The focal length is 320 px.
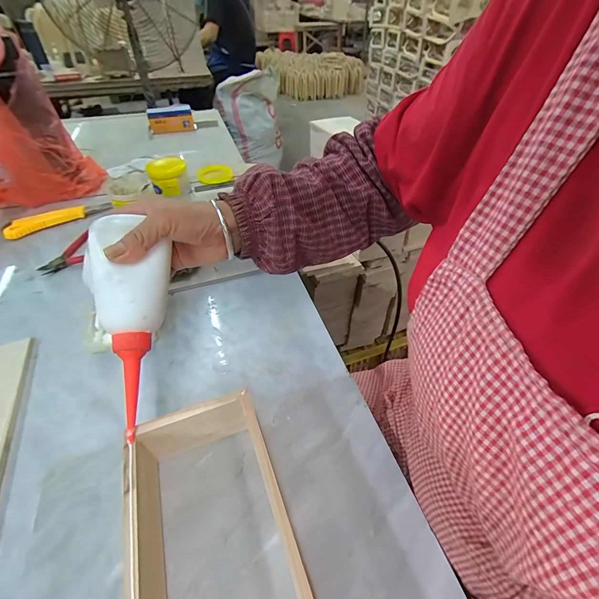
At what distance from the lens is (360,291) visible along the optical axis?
72.4 centimetres

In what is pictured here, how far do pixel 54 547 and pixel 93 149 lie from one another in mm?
890

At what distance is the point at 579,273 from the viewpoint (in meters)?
0.130

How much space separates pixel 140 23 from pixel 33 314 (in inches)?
57.78

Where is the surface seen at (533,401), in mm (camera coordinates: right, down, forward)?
(95, 42, 132)

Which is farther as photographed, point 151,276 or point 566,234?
point 151,276

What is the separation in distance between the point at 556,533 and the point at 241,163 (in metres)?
1.225

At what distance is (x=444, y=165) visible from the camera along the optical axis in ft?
0.781

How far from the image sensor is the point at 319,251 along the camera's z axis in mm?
346

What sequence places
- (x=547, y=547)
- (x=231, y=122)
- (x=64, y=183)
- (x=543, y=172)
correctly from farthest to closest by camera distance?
(x=231, y=122), (x=64, y=183), (x=543, y=172), (x=547, y=547)

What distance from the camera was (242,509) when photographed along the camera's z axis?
266 millimetres

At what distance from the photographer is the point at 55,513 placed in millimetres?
265

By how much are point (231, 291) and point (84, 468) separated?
0.262m

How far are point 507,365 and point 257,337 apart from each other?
0.305 metres

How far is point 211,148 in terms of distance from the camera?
106.1cm

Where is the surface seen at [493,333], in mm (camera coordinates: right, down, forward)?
(91, 16, 151)

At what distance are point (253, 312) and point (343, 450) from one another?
0.216 metres

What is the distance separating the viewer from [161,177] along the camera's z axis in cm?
64.9

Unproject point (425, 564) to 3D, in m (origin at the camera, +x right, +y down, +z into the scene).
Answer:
(0.093, 0.196, 0.239)

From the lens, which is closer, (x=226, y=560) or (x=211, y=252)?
(x=226, y=560)

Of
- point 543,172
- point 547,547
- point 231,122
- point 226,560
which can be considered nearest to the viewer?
point 547,547

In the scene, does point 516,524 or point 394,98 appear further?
point 394,98

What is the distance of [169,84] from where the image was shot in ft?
5.393
